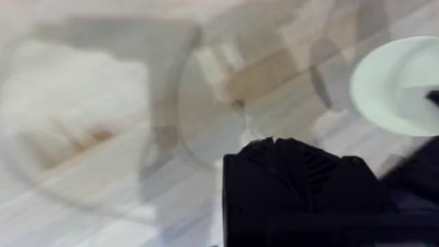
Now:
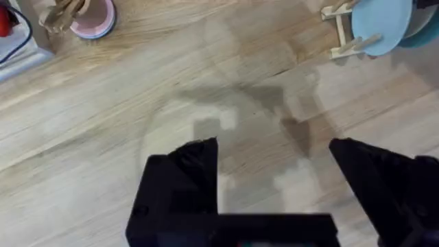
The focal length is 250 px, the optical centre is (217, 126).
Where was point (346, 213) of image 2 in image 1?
hidden
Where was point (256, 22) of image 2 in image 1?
out of view
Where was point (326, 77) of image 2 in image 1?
[271, 10]
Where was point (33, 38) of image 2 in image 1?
out of view
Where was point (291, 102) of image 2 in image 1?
[228, 43]
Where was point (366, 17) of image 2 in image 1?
out of view
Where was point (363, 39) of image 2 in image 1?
out of view
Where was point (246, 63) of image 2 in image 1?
out of view
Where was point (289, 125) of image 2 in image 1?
[225, 75]
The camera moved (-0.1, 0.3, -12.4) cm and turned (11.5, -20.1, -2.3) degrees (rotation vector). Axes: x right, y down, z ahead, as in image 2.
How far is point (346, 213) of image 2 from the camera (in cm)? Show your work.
In image 1: hidden, so can't triangulate
Estimated depth ≈ 42.2 cm
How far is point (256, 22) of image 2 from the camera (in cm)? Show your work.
In image 1: out of view, so can't triangulate
Estimated depth ≈ 42.3 cm
